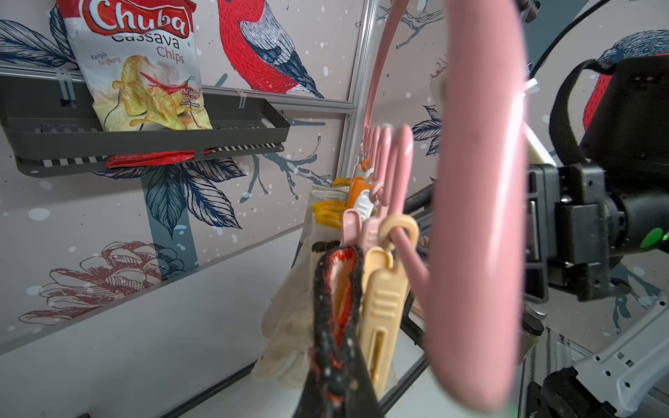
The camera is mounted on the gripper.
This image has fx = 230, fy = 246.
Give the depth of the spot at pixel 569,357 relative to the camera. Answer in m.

0.582 m

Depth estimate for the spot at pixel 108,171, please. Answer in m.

0.465 m

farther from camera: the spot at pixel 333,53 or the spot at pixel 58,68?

the spot at pixel 333,53

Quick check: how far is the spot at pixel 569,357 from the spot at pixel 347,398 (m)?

0.841 m

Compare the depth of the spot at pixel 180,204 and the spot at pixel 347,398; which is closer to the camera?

the spot at pixel 347,398

